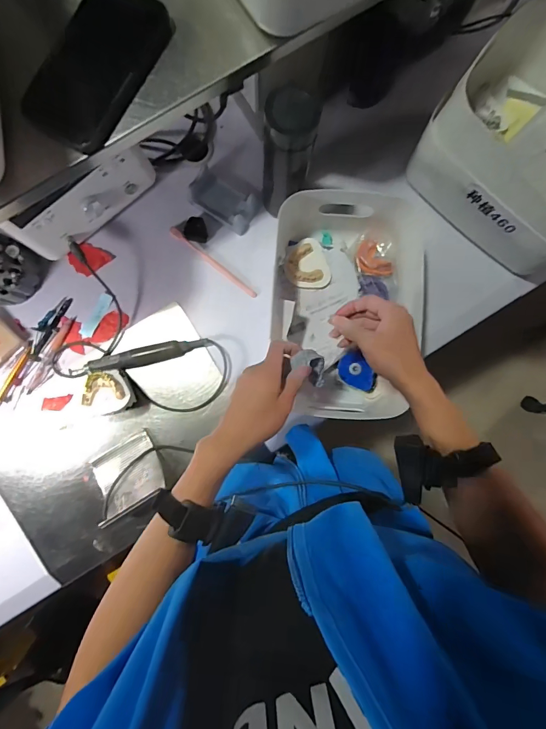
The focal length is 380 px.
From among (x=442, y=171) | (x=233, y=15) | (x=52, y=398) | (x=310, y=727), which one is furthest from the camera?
(x=52, y=398)

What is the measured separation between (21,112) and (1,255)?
9.79 inches

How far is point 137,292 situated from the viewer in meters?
0.62

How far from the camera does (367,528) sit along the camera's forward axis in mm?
301

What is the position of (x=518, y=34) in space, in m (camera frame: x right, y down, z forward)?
(0.317, -0.426, 0.485)

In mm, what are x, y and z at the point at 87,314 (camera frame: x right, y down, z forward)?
(-302, -82, 614)

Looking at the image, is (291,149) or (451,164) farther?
(451,164)

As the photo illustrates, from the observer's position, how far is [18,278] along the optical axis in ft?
1.85

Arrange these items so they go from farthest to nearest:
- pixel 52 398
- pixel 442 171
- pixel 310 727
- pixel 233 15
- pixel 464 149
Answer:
pixel 52 398, pixel 442 171, pixel 464 149, pixel 233 15, pixel 310 727

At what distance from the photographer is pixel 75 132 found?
15.44 inches

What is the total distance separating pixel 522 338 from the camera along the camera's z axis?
1500 mm

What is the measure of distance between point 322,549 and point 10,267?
57.5cm

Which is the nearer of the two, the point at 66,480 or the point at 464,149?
the point at 464,149

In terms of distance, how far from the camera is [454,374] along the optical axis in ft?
5.33

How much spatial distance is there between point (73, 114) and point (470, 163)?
474 millimetres

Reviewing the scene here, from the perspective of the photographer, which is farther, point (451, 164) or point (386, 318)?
point (451, 164)

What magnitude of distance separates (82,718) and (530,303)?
5.558 ft

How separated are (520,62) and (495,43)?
7.0 centimetres

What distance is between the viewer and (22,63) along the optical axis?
391mm

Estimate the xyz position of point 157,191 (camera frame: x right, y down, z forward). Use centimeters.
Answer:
(-18.7, -27.9, 60.5)

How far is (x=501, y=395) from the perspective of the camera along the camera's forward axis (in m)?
1.60

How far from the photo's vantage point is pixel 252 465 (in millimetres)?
597

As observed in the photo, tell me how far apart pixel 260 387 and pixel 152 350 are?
0.26 m
